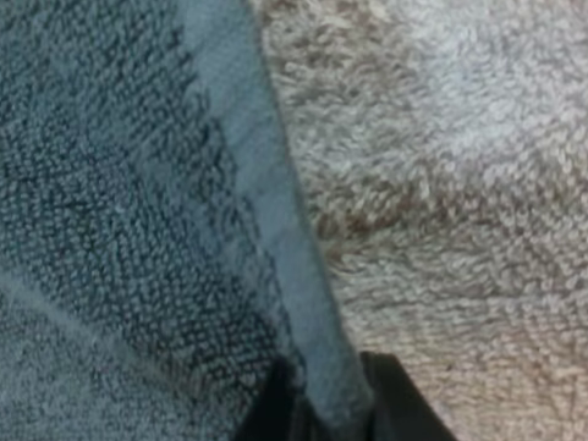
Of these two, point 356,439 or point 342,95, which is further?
point 342,95

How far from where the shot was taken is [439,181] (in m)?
0.135

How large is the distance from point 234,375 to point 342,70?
60mm

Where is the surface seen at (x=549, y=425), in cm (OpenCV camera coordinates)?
(4.7, 3.8, 13.7)

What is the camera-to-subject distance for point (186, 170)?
0.441 feet

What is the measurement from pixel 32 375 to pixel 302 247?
0.074 meters

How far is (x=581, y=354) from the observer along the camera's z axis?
13.2cm

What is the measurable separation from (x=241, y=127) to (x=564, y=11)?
5.6 centimetres

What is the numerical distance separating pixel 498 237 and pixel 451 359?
2.5 centimetres

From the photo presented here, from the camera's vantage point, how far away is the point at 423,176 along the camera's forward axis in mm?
136

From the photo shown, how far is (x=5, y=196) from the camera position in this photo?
153mm

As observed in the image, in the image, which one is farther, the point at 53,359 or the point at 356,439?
the point at 53,359

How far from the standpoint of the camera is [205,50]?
13.0 centimetres

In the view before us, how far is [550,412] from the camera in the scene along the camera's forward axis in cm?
13.6

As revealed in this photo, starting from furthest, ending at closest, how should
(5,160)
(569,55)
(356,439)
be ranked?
1. (5,160)
2. (569,55)
3. (356,439)

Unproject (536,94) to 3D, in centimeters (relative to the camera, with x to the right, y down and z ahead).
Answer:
(4.1, -2.1, 12.7)

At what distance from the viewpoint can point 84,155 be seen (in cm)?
14.5

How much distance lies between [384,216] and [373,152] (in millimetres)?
12

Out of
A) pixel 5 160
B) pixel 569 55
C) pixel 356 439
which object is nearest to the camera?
pixel 356 439

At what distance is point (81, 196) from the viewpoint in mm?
147

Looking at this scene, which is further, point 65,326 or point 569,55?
point 65,326

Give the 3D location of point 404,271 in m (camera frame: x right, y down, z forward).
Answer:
(0.021, 0.010, 0.140)

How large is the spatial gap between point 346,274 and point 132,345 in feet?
0.146
